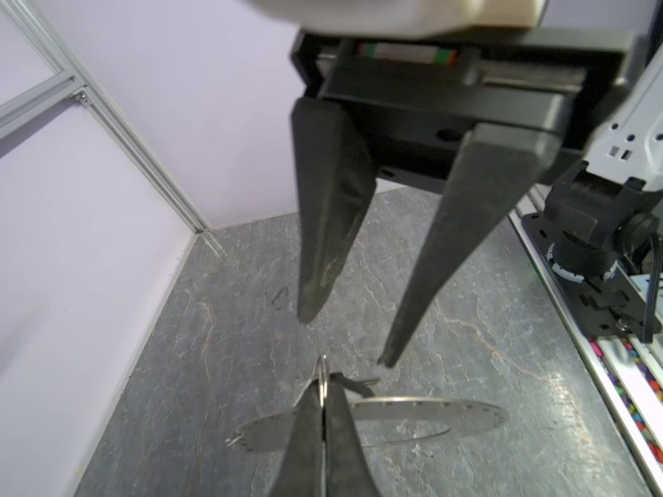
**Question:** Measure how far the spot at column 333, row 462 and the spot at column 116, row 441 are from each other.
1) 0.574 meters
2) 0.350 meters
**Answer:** 1) 0.574 meters

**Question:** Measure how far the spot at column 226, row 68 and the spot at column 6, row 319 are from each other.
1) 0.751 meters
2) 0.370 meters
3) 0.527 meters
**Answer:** 3) 0.527 meters

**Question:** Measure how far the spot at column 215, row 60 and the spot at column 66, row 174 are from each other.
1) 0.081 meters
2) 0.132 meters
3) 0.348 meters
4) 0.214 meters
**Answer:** 3) 0.348 meters

